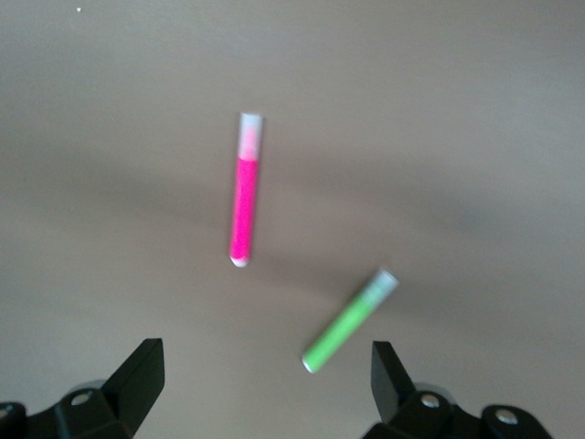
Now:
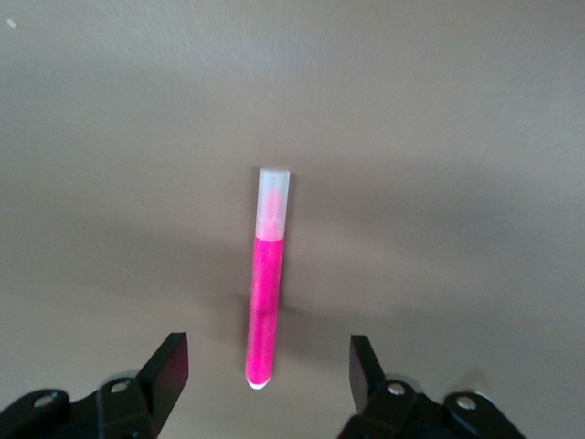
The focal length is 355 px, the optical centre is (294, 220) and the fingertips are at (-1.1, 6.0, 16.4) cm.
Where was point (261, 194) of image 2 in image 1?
[243, 129]
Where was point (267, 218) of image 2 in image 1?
[247, 145]
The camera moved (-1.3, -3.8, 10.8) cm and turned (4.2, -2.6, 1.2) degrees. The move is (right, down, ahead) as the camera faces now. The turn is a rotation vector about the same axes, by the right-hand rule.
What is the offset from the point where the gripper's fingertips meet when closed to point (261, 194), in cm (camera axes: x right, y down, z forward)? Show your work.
In image 1: (243, 129)
Lens distortion: small
With the camera's turn undone = (243, 129) rotated by (-4.2, 2.6, -1.2) degrees = (258, 158)
Parallax in y = 158 - 194 = -36 px
Pixels from centre = 158 - 220 = -62 px
Depth = (focal length · move down - pixels from centre · move ahead) / parallax = (355 · (-3.8) - (-62) · 10.8) / (-36) = (-1349 - (-669.6)) / (-36) = -679.4 / (-36) = 18.9 cm
Right of the camera = (x - centre x) · depth / focal length = (261 - 294) · 18.9 / 355 = -1.8 cm
Down from the camera = (y - centre y) · depth / focal length = (194 - 220) · 18.9 / 355 = -1.4 cm
Offset = (right, down, depth) - fingertips = (-1.8, -1.4, 18.9) - (-1.1, 6.0, 16.4) = (-0.7, -7.4, 2.5) cm
Between the fingers? no
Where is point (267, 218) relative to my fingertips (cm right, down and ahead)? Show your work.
In image 1: (247, 145)
Lens distortion: small
With the camera's turn undone = (247, 145) rotated by (-4.2, 2.6, -1.2) degrees = (263, 173)
Parallax in y = 173 - 218 = -45 px
Pixels from centre = 173 - 220 = -47 px
Depth = (focal length · move down - pixels from centre · move ahead) / parallax = (355 · (-3.8) - (-47) · 10.8) / (-45) = (-1349 - (-507.6)) / (-45) = -841.4 / (-45) = 18.7 cm
Right of the camera = (x - centre x) · depth / focal length = (267 - 294) · 18.7 / 355 = -1.4 cm
Down from the camera = (y - centre y) · depth / focal length = (218 - 220) · 18.7 / 355 = -0.1 cm
Offset = (right, down, depth) - fingertips = (-1.4, -0.1, 18.7) - (-1.1, 6.0, 16.4) = (-0.3, -6.1, 2.3) cm
Between the fingers? no
